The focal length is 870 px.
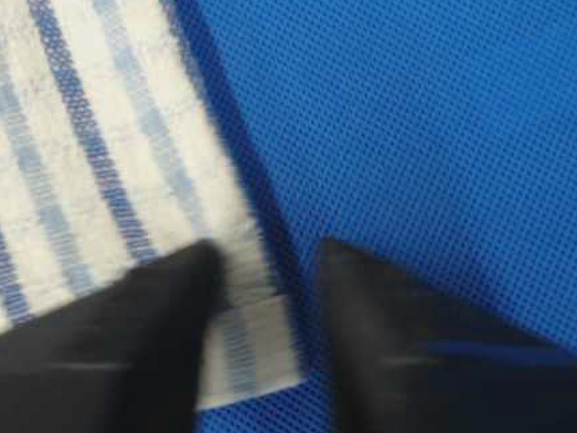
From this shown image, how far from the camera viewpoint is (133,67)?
0.577 feet

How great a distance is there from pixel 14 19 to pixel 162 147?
41mm

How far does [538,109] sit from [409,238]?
0.119ft

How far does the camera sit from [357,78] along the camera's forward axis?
179 mm

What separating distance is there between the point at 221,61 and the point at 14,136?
0.045 m

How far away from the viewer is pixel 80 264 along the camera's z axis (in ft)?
0.561

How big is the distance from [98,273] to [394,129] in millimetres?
65

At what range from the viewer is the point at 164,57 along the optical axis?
0.577 feet

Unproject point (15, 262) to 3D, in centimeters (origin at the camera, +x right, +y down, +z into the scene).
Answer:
(-5.4, 0.9, 17.1)

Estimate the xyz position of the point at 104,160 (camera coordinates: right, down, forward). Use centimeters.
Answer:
(-3.7, -1.1, 17.4)

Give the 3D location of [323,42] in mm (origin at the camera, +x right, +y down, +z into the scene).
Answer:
(7, -36, 180)

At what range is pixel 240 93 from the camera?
179mm

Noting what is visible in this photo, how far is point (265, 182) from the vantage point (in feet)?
0.577

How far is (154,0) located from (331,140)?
46 mm

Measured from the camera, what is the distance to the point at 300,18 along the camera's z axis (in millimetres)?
181

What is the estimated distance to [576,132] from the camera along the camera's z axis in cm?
17.3

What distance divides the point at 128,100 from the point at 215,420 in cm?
6.6

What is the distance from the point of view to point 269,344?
16.8cm
